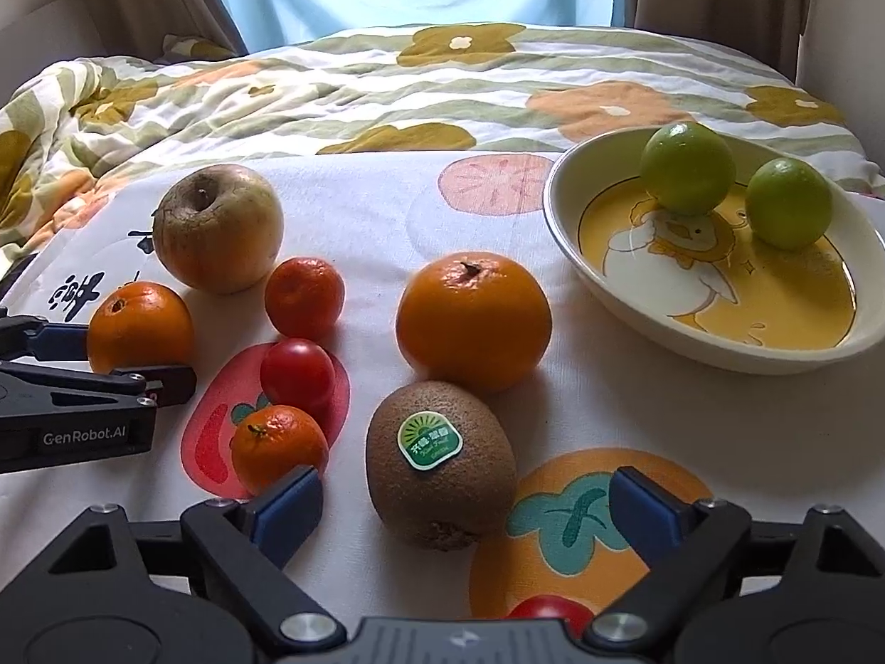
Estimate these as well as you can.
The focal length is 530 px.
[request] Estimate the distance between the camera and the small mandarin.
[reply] Around 176 millimeters.
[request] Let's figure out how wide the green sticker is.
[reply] Around 17 millimeters.
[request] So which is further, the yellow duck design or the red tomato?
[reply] The yellow duck design.
